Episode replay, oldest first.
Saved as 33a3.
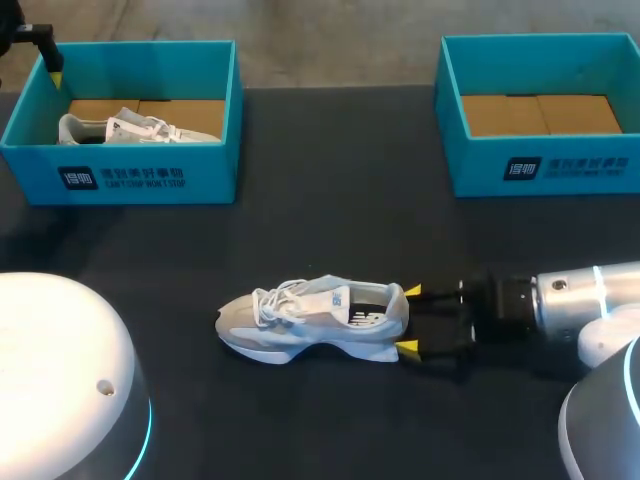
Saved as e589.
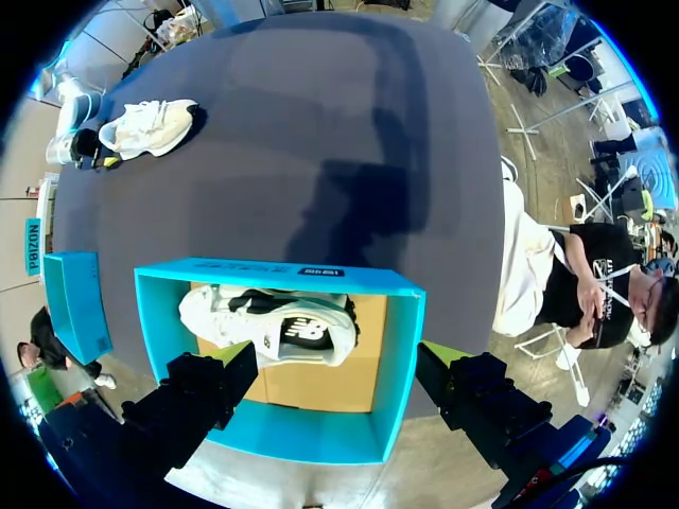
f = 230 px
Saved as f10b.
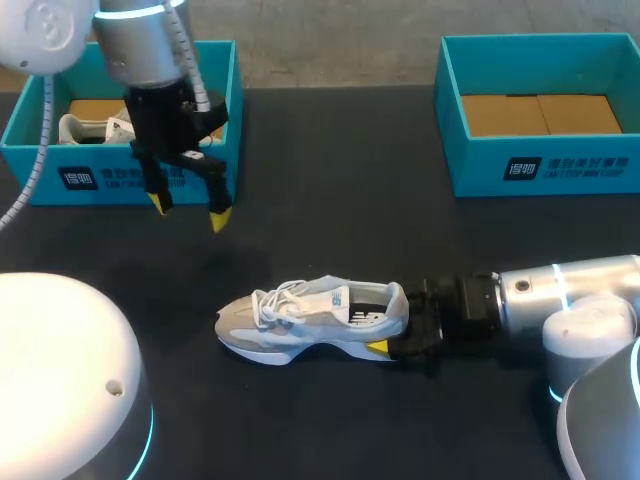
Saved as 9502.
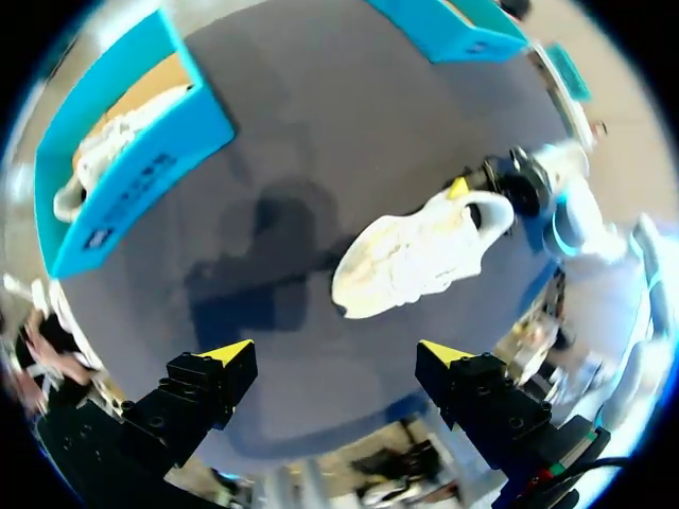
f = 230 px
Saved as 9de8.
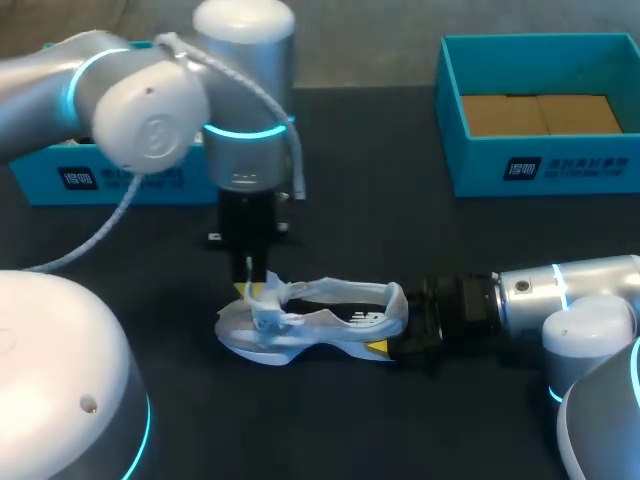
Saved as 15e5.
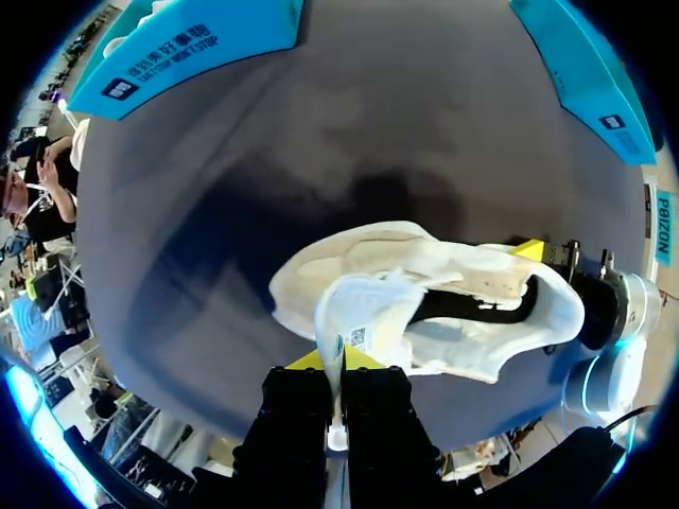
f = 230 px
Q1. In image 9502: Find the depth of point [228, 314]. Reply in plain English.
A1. Looking through the camera, point [228, 314] is about 30.7cm away.

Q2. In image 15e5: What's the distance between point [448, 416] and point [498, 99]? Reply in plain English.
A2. The distance from point [448, 416] to point [498, 99] is 45.6cm.

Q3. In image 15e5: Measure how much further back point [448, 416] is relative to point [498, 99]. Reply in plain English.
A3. The depth of point [448, 416] exceeds that of point [498, 99] by 9.4cm.

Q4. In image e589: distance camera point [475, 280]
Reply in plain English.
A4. The range from the camera to point [475, 280] is 35.7cm.

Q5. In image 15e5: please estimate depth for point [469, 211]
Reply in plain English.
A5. The depth of point [469, 211] is 20.1cm.

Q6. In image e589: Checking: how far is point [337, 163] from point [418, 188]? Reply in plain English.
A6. Point [418, 188] lies at a distance from point [337, 163] of about 13.8cm.

